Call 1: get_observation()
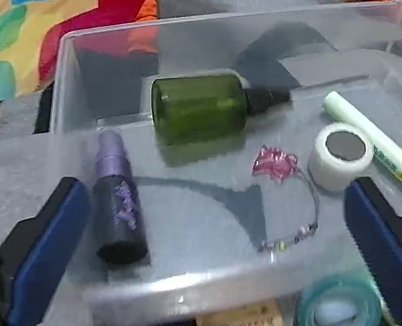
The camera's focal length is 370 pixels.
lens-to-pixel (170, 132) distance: 23 centimetres.
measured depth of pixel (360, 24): 24 centimetres.
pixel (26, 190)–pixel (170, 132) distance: 10 centimetres.
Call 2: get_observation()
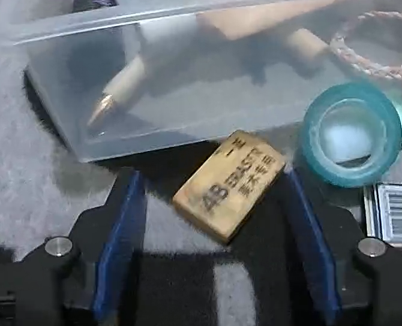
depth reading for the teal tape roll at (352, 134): 13 centimetres.
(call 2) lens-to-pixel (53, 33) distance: 8 centimetres.
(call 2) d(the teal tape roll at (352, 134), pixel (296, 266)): 5 centimetres.
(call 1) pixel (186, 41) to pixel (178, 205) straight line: 10 centimetres.
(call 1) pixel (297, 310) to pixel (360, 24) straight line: 21 centimetres.
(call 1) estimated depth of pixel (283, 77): 26 centimetres.
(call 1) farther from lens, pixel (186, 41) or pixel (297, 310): Pixel (186, 41).
